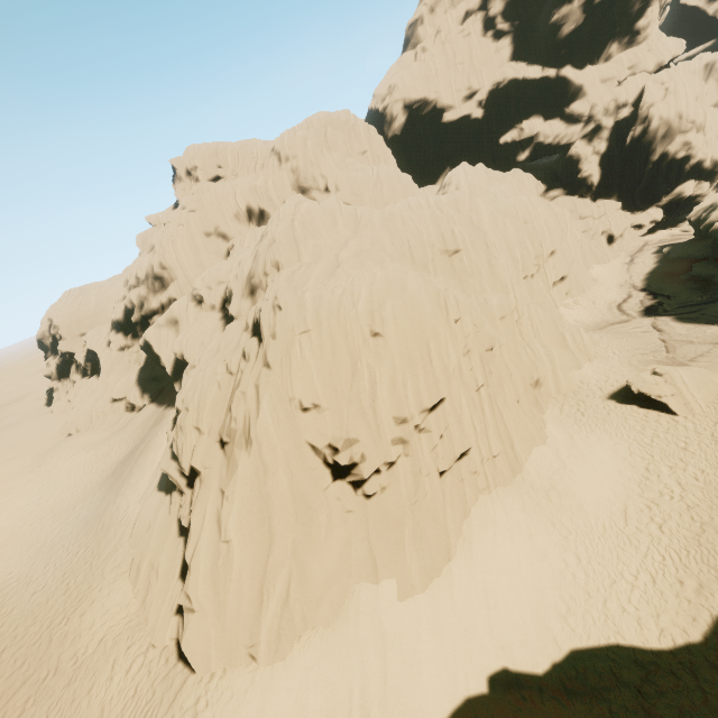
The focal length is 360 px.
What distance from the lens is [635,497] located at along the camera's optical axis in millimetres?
15328

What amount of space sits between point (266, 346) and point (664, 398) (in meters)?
20.4

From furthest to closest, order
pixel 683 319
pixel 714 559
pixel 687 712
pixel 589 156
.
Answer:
pixel 589 156, pixel 683 319, pixel 714 559, pixel 687 712

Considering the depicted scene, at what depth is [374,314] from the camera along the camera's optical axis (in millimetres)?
14820

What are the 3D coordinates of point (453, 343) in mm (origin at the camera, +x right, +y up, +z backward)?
(3911, 625, -14812)

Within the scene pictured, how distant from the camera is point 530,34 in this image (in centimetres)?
4594

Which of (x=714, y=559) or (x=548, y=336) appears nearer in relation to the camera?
(x=714, y=559)

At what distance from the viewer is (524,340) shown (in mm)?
24203

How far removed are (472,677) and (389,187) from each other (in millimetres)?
38453

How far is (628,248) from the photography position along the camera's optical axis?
1663 inches

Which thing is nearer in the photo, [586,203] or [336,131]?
[586,203]

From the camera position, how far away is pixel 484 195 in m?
39.7

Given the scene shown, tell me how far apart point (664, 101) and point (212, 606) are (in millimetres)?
58122

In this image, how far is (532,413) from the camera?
20.1 meters

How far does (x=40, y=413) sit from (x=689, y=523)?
254 ft

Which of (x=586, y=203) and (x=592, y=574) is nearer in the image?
(x=592, y=574)

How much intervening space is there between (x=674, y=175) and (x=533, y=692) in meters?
55.5

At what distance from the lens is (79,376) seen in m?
50.3

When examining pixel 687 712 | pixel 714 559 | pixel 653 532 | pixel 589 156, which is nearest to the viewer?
pixel 687 712

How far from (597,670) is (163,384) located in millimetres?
37428

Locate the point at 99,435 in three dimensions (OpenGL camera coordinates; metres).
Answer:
(-24.53, -7.26, -33.91)

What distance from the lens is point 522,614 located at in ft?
39.3

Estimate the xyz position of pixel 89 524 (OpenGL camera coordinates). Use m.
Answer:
(-15.05, -9.23, -20.03)
